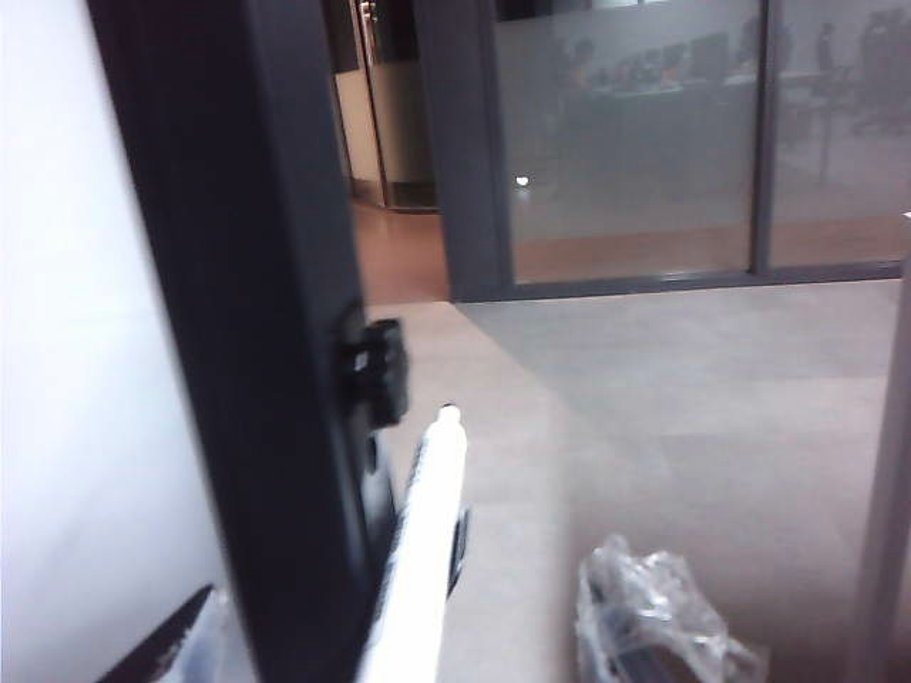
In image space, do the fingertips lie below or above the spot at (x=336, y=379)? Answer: Below.
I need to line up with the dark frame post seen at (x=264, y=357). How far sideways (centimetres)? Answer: Left: 3.0 centimeters.
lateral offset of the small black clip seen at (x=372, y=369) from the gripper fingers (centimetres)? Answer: Left: 1.1 centimeters.
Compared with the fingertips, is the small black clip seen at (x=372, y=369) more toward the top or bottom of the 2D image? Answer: Top.
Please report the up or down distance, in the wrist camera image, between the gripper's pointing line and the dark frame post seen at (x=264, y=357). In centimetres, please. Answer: Up: 1.5 centimeters.
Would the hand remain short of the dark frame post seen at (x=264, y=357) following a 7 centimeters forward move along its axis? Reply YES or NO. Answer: NO.
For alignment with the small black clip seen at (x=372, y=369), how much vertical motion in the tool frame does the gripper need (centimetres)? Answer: Up: 0.8 centimeters.
